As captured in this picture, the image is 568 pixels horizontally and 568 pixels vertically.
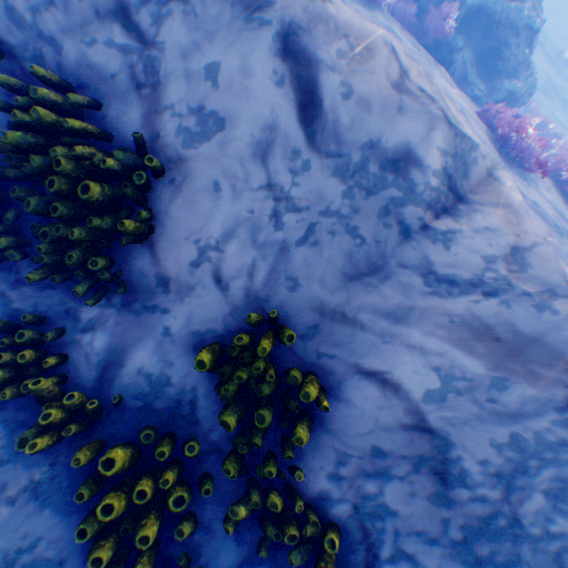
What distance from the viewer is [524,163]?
7132 millimetres

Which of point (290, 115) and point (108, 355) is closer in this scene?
point (290, 115)

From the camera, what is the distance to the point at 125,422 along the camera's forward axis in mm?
3278

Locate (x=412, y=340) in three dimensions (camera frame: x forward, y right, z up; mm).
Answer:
(2995, 1270, -559)

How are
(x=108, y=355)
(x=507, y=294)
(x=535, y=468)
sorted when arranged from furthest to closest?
(x=108, y=355) > (x=507, y=294) > (x=535, y=468)

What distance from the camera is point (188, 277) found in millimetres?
3332

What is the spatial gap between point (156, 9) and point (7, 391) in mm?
4033

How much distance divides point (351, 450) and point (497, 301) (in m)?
2.03

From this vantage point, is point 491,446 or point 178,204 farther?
point 178,204

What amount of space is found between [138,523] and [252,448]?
1142 mm

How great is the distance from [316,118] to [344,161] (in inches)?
20.3

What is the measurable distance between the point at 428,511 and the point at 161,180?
4132mm

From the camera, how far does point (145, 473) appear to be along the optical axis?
9.53 feet

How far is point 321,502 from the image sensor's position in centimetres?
293

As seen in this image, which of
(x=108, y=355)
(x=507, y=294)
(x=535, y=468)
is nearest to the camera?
(x=535, y=468)

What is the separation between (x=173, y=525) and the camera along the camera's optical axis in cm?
298

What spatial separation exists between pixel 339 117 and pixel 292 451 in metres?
3.41

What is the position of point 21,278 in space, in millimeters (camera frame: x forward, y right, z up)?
(3582, -3131, 69)

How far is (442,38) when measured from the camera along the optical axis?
8.86 metres

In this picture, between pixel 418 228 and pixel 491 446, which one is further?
pixel 418 228

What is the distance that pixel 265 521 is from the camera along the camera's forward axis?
113 inches

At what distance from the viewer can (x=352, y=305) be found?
124 inches

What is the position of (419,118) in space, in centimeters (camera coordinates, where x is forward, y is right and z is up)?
(329, 146, 179)
